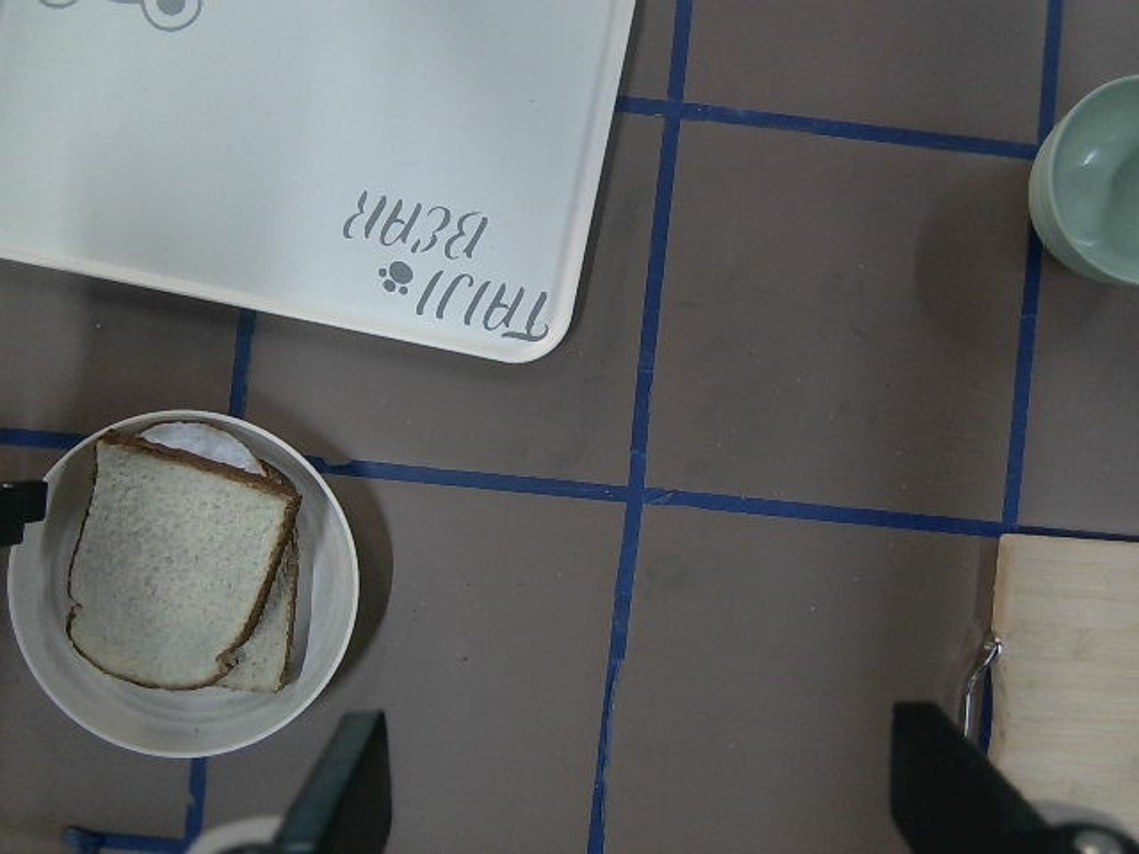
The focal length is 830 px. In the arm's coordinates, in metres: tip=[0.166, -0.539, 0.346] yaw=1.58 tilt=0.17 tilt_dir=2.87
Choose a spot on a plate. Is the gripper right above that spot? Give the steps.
Plate: pixel (203, 721)
Going straight down, the gripper lands at: (569, 553)
Gap right in the image ≈ -0.220 m
Gap up in the image ≈ -0.093 m
Image right, in the arm's axes = (cos(yaw), sin(yaw)) = (cos(1.58), sin(1.58)) = (-0.009, 1.000)
Image up, in the arm's axes = (-sin(yaw), cos(yaw)) = (-1.000, -0.009)
Move = gap right · image right + gap up · image up = -0.220 · (-0.009, 1.000) + (-0.093) · (-1.000, -0.009) = (0.095, -0.219) m
Goal = tip + move = (0.166, -0.539) + (0.095, -0.219) = (0.261, -0.758) m
Distance to move = √(0.095² + (-0.219)²) = 0.239 m
Lined up (within 0.02 m)? 0.239 ≥ 0.02, so no
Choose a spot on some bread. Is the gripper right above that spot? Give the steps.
Bread: pixel (184, 538)
Going straight down, the gripper lands at: (569, 553)
Gap right in the image ≈ -0.213 m
Gap up in the image ≈ 0.019 m
Image right, in the arm's axes = (cos(yaw), sin(yaw)) = (cos(1.58), sin(1.58)) = (-0.009, 1.000)
Image up, in the arm's axes = (-sin(yaw), cos(yaw)) = (-1.000, -0.009)
Move = gap right · image right + gap up · image up = -0.213 · (-0.009, 1.000) + 0.019 · (-1.000, -0.009) = (-0.017, -0.213) m
Goal = tip + move = (0.166, -0.539) + (-0.017, -0.213) = (0.149, -0.752) m
Distance to move = √((-0.017)² + (-0.213)²) = 0.214 m
Lined up (within 0.02 m)? 0.214 ≥ 0.02, so no
